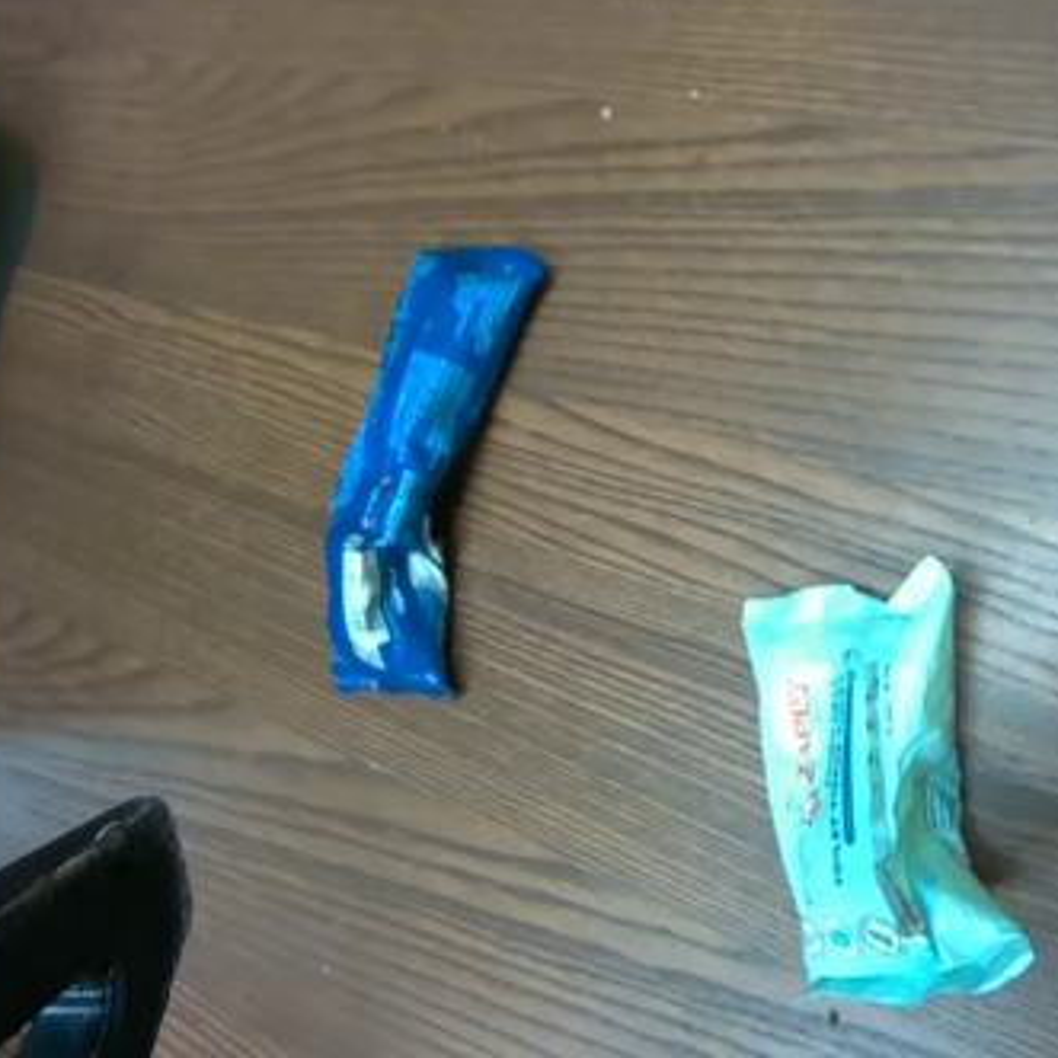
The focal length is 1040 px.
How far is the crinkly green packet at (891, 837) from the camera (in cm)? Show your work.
Actual size ≈ 12.2 cm
Edges: (837, 586), (926, 995)
Size in pixels = sqrt((926 - 837)^2 + (995 - 586)^2) = 419 px
Depth = focal length * actual size / size in pixels = 1040 * 12.2 / 419 = 30.3 cm
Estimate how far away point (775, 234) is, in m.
0.377
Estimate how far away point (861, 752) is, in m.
0.301
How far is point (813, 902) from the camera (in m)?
0.309
